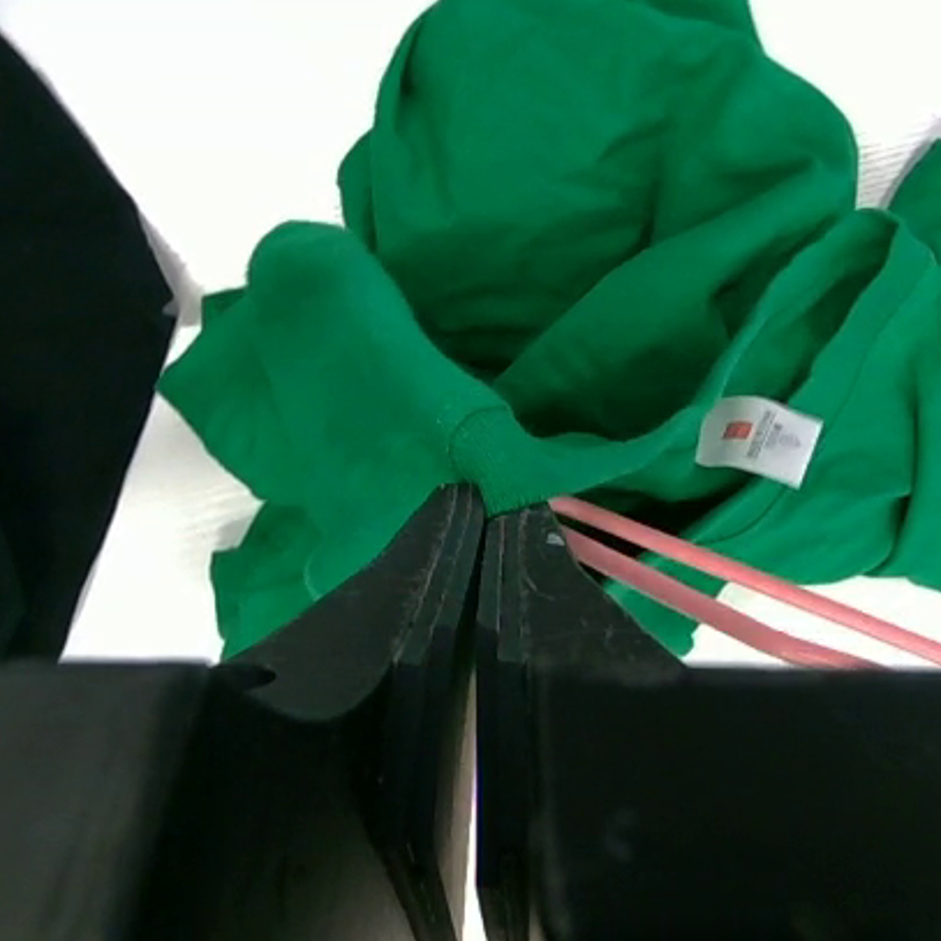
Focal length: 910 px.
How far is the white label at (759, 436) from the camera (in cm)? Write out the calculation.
Physical span ≈ 2.2 cm
Edges: (751, 470), (768, 400)
Span in the image = √((768 − 751)² + (470 − 400)²) = 72 px
Depth = focal length × physical span / span in the image = 910 × 2.2 / 72 = 27.8 cm
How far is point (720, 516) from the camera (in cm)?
27.5
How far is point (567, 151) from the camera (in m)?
0.304
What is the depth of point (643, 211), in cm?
31.1
